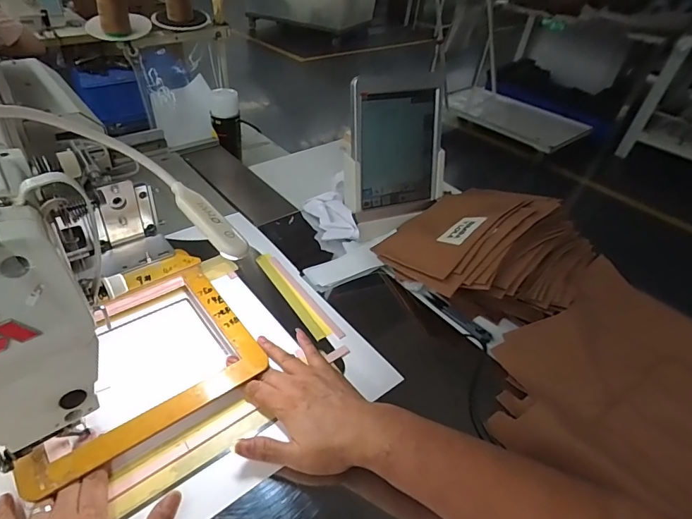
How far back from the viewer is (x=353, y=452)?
371 millimetres

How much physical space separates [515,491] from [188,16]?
3.214ft

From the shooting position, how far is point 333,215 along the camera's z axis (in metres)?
0.659

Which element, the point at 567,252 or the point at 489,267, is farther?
the point at 567,252

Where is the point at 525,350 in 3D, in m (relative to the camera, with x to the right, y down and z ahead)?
(0.239, 0.123, 0.592)

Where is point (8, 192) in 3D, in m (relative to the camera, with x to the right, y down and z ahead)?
(-0.203, -0.040, 0.234)

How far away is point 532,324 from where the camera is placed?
1.874 feet

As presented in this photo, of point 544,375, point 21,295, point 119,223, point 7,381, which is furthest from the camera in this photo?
point 544,375

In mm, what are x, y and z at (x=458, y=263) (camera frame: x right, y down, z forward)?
(139, 5, 545)

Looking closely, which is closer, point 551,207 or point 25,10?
point 551,207

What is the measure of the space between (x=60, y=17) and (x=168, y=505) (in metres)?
2.091

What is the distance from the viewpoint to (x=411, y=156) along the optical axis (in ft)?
2.174

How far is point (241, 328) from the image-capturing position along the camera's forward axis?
18.52 inches

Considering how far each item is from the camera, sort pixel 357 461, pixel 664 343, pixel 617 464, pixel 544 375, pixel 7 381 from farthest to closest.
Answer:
1. pixel 664 343
2. pixel 544 375
3. pixel 617 464
4. pixel 357 461
5. pixel 7 381

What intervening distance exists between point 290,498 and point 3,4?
2136 mm

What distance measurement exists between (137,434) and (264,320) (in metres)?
0.193

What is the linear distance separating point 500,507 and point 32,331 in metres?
0.349

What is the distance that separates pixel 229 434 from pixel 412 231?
37.7cm

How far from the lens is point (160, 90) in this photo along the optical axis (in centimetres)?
88.0

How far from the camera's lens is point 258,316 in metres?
0.523

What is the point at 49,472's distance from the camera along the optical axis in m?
0.331

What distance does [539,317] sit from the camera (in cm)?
55.7
